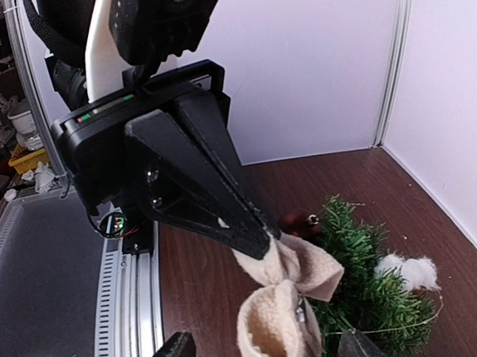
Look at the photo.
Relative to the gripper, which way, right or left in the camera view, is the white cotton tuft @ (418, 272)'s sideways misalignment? right
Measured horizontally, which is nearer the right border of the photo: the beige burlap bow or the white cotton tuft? the white cotton tuft
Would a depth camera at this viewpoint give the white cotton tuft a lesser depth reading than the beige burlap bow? no
